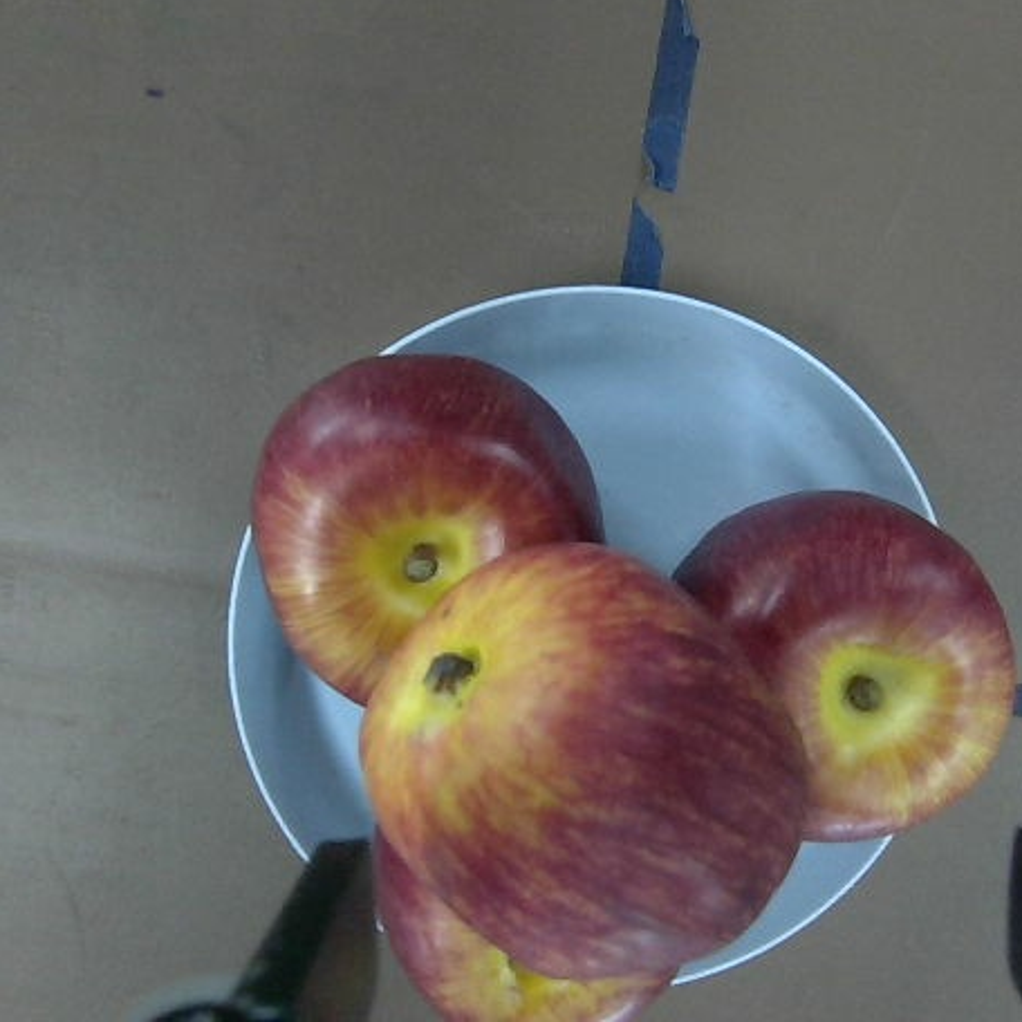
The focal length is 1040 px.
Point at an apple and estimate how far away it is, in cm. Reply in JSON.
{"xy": [857, 606], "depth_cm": 21.3}
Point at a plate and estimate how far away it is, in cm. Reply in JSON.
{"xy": [698, 411], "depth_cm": 26.8}
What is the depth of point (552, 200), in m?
0.265
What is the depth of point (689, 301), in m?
0.250
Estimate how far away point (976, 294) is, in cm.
27.3
